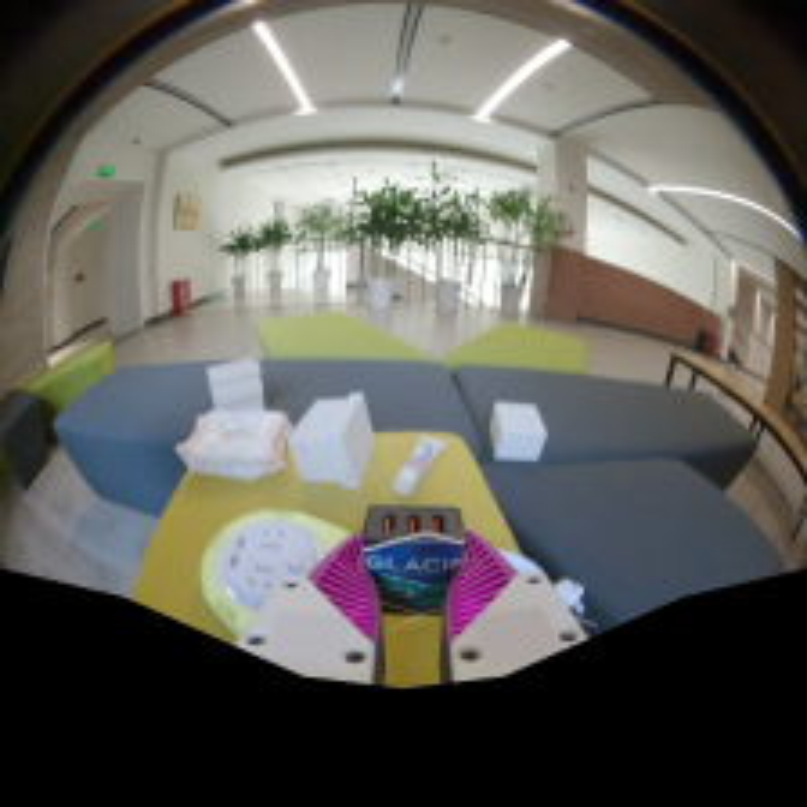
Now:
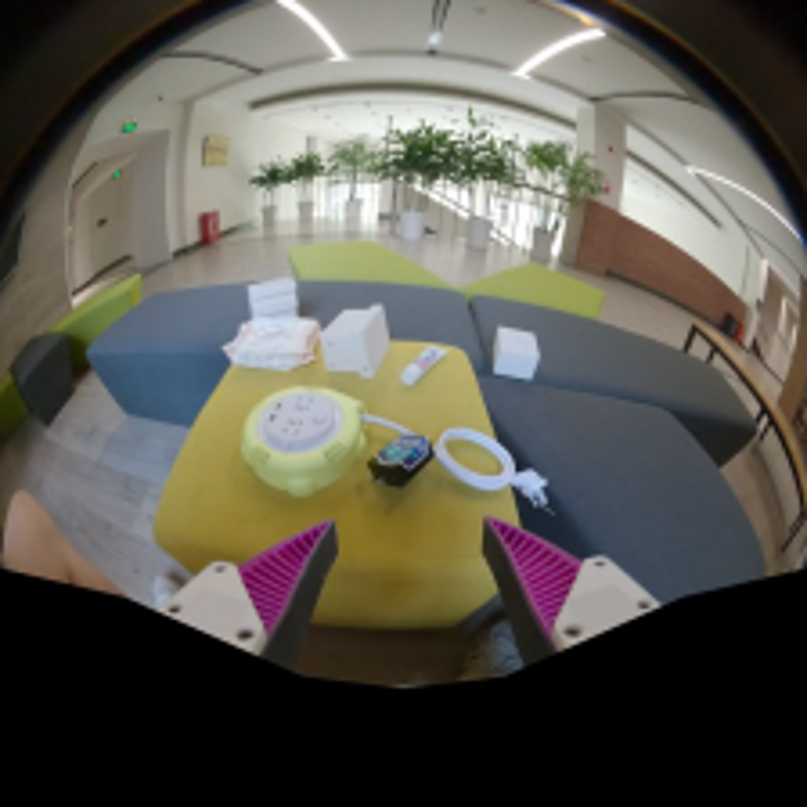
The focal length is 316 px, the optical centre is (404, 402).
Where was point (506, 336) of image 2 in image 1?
[505, 414]
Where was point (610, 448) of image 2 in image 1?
[635, 522]
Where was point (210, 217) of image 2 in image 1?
[182, 286]
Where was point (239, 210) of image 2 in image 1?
[210, 279]
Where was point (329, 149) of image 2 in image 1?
[297, 215]
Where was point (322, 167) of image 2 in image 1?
[290, 235]
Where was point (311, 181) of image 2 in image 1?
[279, 250]
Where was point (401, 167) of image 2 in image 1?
[367, 231]
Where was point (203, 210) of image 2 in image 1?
[175, 278]
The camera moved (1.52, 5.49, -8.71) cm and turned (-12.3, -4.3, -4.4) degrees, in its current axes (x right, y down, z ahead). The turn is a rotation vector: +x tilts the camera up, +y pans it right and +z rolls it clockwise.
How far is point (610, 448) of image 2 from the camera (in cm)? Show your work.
In image 1: (635, 522)
Lens distortion: too large to triangulate
Estimated depth ≈ 44.4 cm
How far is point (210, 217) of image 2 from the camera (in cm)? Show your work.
In image 1: (182, 286)
Lens distortion: too large to triangulate
Estimated depth ≈ 360.5 cm
